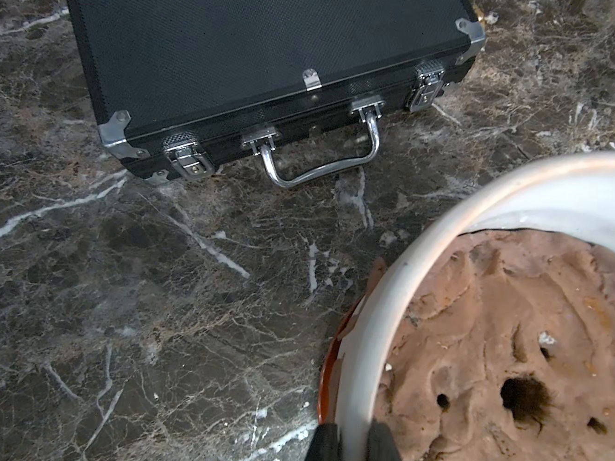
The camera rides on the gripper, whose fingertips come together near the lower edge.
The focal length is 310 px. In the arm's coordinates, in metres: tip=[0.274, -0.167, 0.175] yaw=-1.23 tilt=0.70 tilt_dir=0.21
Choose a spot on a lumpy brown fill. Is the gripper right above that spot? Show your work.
Lumpy brown fill: at (544, 408)
Going straight down, the gripper lands at: (353, 436)
Offset right in the image ≈ 0.087 m
Offset up in the image ≈ -0.001 m
Image right, in the arm's axes = (cos(yaw), sin(yaw)) = (cos(-1.23), sin(-1.23)) = (0.334, -0.942)
Image up, in the arm's axes = (-sin(yaw), cos(yaw)) = (0.942, 0.334)
Move = offset right × image right + offset up × image up = 0.087 × (0.334, -0.942) + (-0.001) × (0.942, 0.334) = (0.028, -0.082) m
New position = tip + move = (0.274, -0.167) + (0.028, -0.082) = (0.302, -0.249) m
Length of the move = √(0.028² + (-0.082)²) = 0.087 m
Lined up (within 0.02 m)? 0.087 ≥ 0.02, so no
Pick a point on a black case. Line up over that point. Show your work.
Black case: at (217, 75)
Going straight down, the gripper lands at: (353, 436)
Offset right in the image ≈ -0.087 m
Offset up in the image ≈ 0.198 m
Image right, in the arm's axes = (cos(yaw), sin(yaw)) = (cos(-1.23), sin(-1.23)) = (0.334, -0.942)
Image up, in the arm's axes = (-sin(yaw), cos(yaw)) = (0.942, 0.334)
Move = offset right × image right + offset up × image up = -0.087 × (0.334, -0.942) + 0.198 × (0.942, 0.334) = (0.157, 0.148) m
New position = tip + move = (0.274, -0.167) + (0.157, 0.148) = (0.431, -0.019) m
Length of the move = √(0.157² + 0.148²) = 0.216 m
Lined up before the move (within 0.02 m)? 0.216 ≥ 0.02, so no
